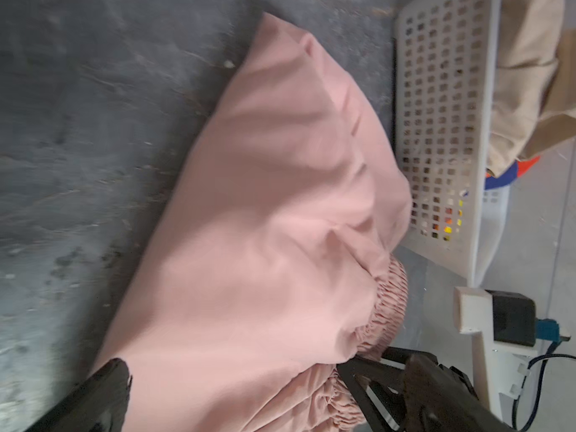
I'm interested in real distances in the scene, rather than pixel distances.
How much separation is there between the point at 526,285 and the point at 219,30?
64.1cm

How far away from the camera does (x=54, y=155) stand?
0.117 meters

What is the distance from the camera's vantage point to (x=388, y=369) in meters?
0.217

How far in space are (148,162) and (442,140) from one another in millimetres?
313

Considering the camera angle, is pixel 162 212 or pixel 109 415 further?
pixel 162 212

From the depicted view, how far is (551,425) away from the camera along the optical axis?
1.776 feet

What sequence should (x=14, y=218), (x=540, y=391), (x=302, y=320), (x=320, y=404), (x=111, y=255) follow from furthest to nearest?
(x=540, y=391)
(x=320, y=404)
(x=302, y=320)
(x=111, y=255)
(x=14, y=218)

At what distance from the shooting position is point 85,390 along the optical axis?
2.90 inches

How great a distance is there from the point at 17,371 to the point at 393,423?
23.1 centimetres

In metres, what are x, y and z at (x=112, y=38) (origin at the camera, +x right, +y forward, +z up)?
(-0.084, 0.130, 0.079)

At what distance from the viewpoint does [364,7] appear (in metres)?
0.296

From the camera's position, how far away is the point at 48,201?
4.61 inches

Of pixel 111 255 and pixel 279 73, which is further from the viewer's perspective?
pixel 279 73

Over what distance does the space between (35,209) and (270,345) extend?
132mm

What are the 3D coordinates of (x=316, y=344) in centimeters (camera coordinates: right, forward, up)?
(1.7, 18.2, -7.7)

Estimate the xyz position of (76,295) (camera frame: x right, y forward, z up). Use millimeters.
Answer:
(-102, 129, -36)

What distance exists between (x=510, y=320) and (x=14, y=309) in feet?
0.933

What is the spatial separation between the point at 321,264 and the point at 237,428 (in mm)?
107

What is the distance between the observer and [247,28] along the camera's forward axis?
0.188 meters

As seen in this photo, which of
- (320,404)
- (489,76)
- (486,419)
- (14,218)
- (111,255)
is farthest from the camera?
(489,76)

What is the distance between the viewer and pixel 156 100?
0.486ft

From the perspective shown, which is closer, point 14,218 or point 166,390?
point 14,218

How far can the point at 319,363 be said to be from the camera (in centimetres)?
20.7
